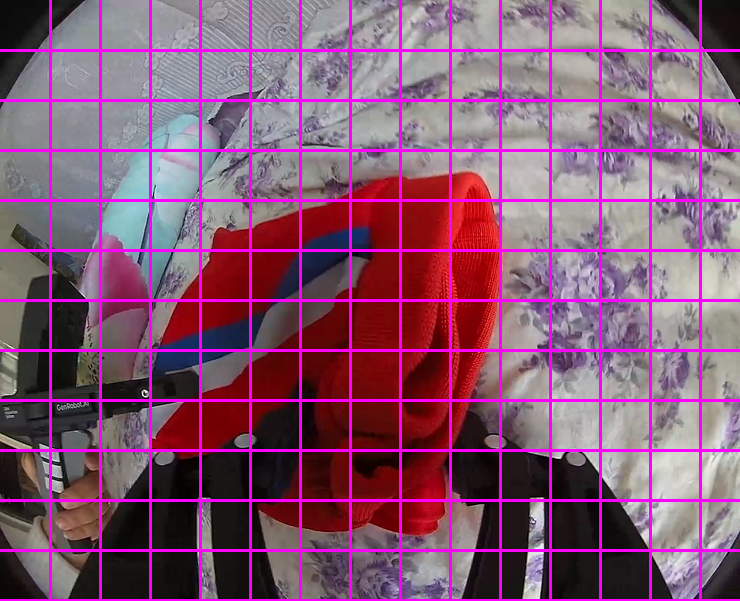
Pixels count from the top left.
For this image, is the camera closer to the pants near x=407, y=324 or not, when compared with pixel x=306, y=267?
yes
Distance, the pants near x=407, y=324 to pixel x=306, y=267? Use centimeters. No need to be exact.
5
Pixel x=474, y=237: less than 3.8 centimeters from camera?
no
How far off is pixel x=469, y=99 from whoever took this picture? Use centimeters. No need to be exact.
13
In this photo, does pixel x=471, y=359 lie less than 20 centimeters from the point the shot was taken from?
yes
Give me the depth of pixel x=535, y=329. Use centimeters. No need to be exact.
10
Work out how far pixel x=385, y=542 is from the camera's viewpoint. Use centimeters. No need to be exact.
9
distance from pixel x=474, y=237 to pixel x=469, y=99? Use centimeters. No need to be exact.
12
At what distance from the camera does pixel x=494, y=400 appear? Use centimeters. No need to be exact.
10
